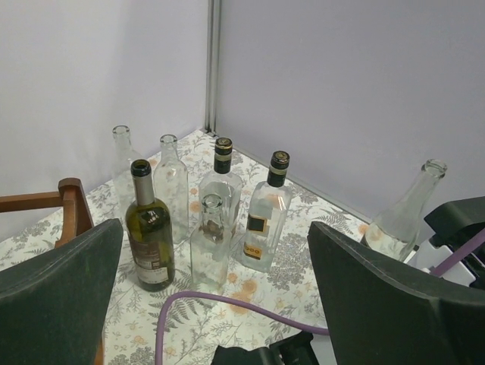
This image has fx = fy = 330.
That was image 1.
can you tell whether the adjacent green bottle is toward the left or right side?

left

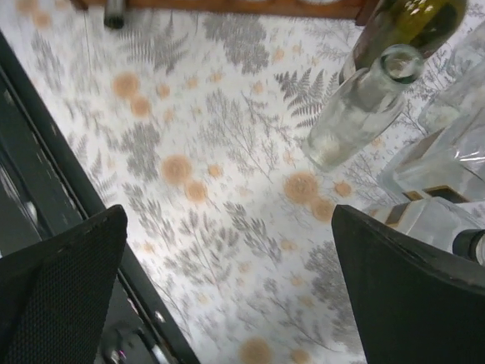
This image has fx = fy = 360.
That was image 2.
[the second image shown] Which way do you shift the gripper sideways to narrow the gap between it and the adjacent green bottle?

right

